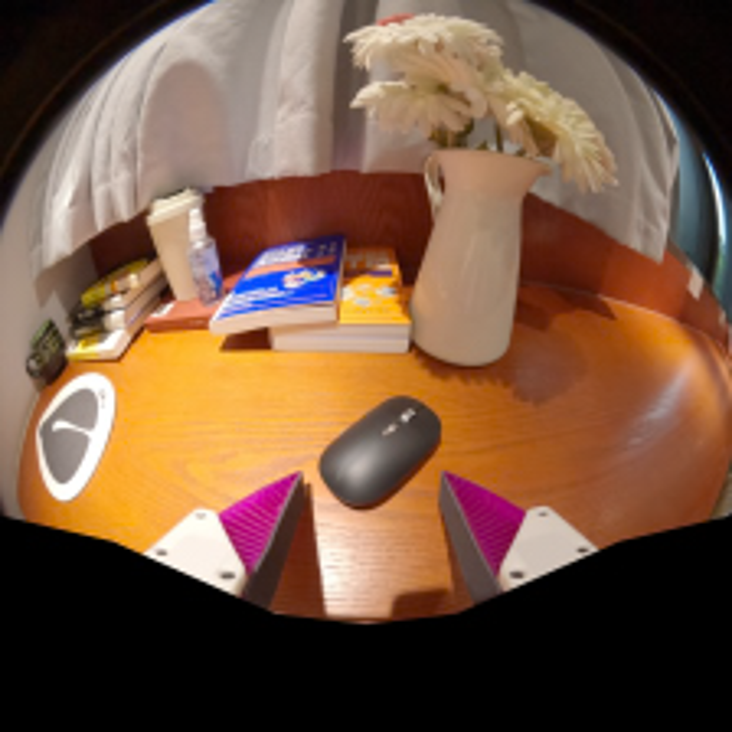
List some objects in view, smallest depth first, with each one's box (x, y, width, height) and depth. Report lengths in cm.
1. black computer mouse: [320, 395, 121, 115]; 19.9 cm
2. white pitcher vase: [412, 150, 137, 216]; 24.2 cm
3. white paper cup: [147, 190, 56, 111]; 26.5 cm
4. yellow book: [268, 248, 144, 105]; 30.0 cm
5. clear spray bottle: [190, 209, 32, 95]; 30.1 cm
6. blue book: [209, 235, 137, 98]; 31.5 cm
7. brown book: [144, 271, 98, 62]; 33.6 cm

